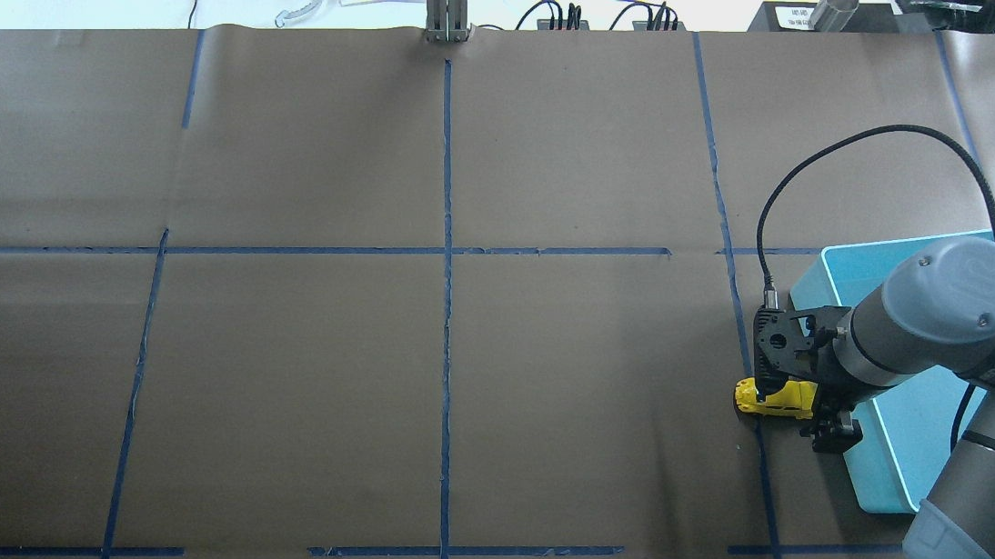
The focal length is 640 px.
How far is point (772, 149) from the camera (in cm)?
96.7
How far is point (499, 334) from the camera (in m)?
0.85
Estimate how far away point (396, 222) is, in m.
0.91
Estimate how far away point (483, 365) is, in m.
0.84
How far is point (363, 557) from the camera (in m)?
0.75
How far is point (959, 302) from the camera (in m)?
0.43
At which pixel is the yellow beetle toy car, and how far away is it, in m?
(794, 400), 0.787 m
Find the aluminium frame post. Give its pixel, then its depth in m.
(446, 20), 0.990 m
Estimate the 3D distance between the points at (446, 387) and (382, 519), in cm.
18.1
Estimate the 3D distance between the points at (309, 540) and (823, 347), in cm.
59.2
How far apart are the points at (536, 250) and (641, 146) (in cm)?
24.8
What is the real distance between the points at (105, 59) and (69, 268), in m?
0.37
